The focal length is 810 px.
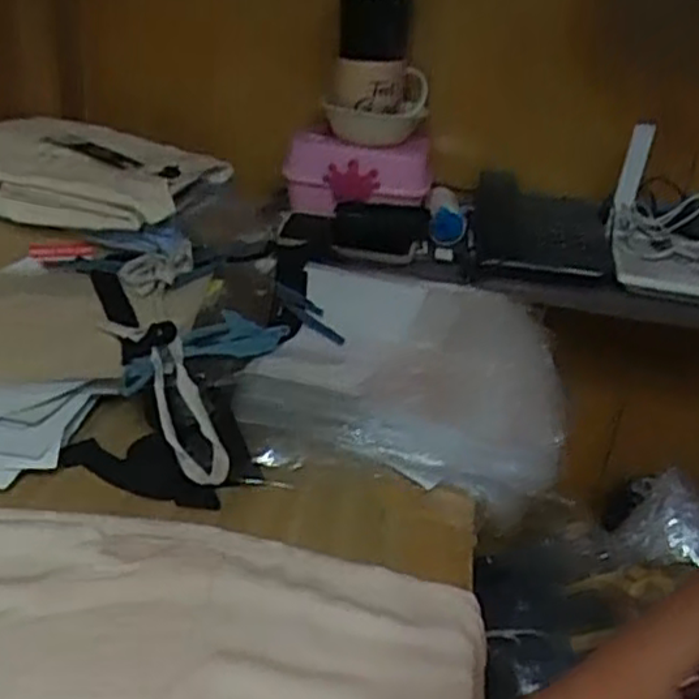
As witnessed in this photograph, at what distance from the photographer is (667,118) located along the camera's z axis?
959mm

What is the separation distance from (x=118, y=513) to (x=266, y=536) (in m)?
0.114

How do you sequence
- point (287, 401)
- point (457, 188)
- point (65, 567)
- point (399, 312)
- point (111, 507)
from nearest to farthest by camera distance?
point (65, 567) < point (111, 507) < point (287, 401) < point (399, 312) < point (457, 188)

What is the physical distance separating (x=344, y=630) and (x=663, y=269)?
1.931 feet

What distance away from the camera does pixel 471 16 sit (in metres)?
0.878

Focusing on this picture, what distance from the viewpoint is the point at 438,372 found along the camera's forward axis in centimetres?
71.4

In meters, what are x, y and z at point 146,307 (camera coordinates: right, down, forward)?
(-0.201, -0.042, 0.798)

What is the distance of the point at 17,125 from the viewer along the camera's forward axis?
0.983 m

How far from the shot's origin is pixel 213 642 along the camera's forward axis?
502 millimetres

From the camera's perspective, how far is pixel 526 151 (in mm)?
1041

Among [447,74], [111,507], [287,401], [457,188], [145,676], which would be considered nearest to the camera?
[145,676]

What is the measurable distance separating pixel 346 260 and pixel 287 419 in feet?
0.920

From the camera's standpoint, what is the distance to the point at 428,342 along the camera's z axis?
759mm

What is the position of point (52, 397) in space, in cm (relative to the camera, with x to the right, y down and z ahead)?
(-24.6, 4.0, 67.0)

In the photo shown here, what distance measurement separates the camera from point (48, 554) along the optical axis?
1.816 feet

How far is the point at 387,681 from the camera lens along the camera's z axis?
0.495m

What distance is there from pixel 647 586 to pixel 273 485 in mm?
382

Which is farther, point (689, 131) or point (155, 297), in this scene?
point (689, 131)

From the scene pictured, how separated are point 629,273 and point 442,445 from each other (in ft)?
1.254

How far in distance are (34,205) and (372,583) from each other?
0.563 metres

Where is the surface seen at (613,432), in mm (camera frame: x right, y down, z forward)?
(367, 115, 1133)

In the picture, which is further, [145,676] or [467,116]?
[467,116]
